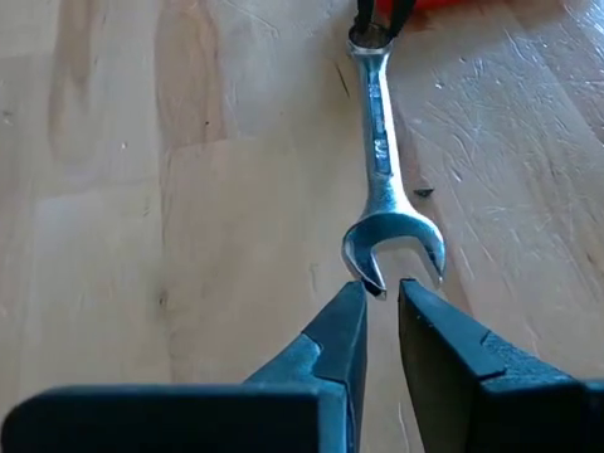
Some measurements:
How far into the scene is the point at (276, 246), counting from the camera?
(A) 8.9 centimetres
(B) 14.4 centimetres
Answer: B
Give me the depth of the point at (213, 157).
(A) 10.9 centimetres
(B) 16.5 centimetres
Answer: B
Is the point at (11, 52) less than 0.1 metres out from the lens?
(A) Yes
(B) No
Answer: B
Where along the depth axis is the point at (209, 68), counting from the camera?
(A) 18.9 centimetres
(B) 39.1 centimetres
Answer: A
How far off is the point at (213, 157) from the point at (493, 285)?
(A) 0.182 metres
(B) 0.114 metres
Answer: B
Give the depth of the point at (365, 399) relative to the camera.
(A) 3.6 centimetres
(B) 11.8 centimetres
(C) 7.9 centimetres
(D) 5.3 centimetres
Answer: B
